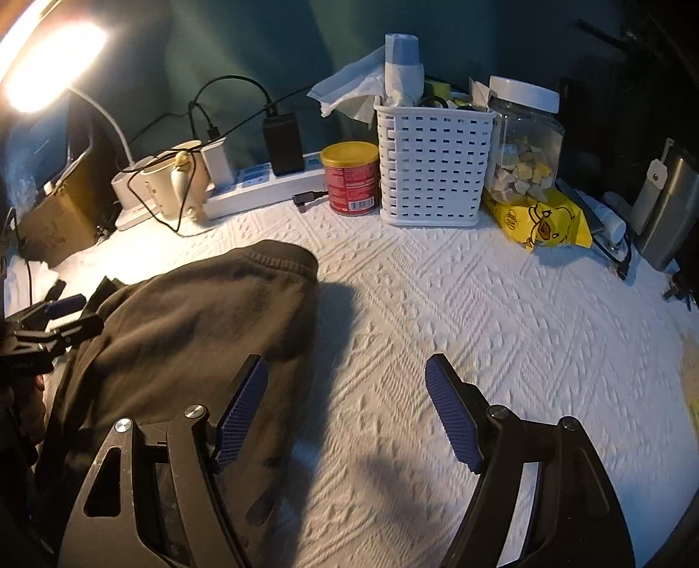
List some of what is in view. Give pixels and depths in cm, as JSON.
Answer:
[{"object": "tabletop", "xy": [459, 306], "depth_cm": 18.5}, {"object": "white basket", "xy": [432, 166], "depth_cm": 19.8}, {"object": "red can", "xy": [351, 180], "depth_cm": 23.7}, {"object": "yellow bag", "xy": [542, 219], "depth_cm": 18.5}]

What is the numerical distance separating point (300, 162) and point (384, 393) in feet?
0.827

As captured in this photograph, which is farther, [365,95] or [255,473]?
[365,95]

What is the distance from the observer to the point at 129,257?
271mm

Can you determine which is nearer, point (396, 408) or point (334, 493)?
point (334, 493)

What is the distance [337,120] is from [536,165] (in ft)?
0.703

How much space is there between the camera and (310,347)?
0.536ft

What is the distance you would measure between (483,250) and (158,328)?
267 mm

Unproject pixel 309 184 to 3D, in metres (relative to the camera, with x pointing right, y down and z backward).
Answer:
(-0.042, -0.116, -0.289)

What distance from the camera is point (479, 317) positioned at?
0.177m

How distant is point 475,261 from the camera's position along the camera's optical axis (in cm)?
21.0

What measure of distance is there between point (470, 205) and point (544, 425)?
0.204 metres

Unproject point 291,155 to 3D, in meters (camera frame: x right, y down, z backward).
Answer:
(-0.061, -0.146, -0.272)

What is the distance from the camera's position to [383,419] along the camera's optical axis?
14.2 cm

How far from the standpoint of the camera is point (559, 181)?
0.247 m

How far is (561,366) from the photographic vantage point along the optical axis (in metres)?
0.139

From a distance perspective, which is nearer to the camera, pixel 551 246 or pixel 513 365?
pixel 513 365

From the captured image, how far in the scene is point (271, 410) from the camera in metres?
0.132
